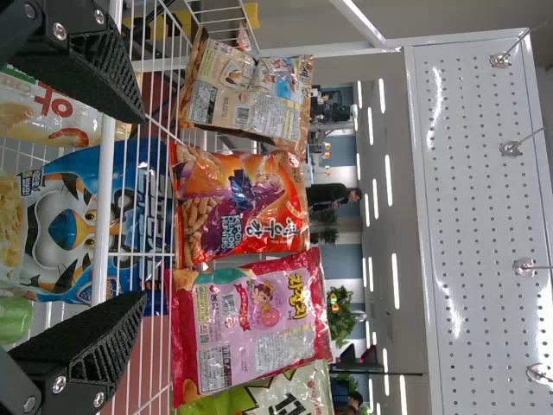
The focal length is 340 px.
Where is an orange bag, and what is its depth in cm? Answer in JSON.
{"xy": [240, 202], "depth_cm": 48.4}
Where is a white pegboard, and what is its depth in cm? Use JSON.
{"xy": [492, 313], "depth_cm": 46.0}
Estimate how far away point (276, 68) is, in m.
0.528
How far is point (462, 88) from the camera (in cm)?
52.6
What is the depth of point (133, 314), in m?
0.147
